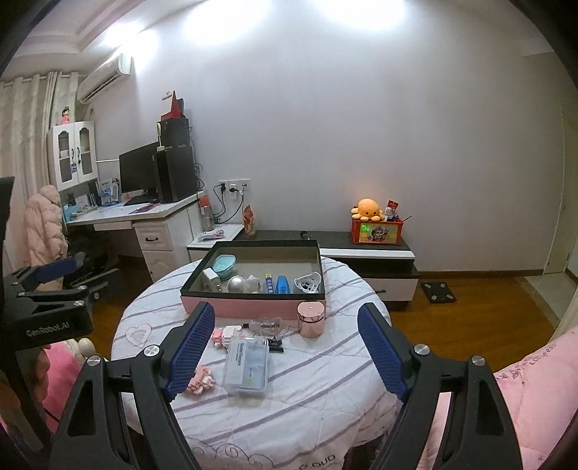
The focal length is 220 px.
Planning a pinch grasp on the rose-gold jar at x=310, y=312: how wide is it?
Answer: Roughly 1.6 in.
Which is farther from the spot the photo was taken from, the rose-gold jar at x=310, y=312 or the striped white cloth at x=328, y=402?
Answer: The rose-gold jar.
What's the straight distance from the striped white cloth at x=328, y=402 over to the rose-gold jar at x=310, y=312?
Answer: Roughly 5.8 in.
